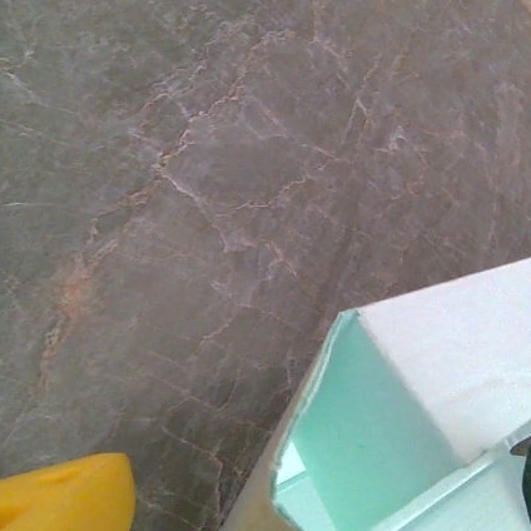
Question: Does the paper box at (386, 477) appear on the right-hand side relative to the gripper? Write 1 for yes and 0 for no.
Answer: 1

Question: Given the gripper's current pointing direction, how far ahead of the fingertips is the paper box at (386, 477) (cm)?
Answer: 0.9 centimetres.

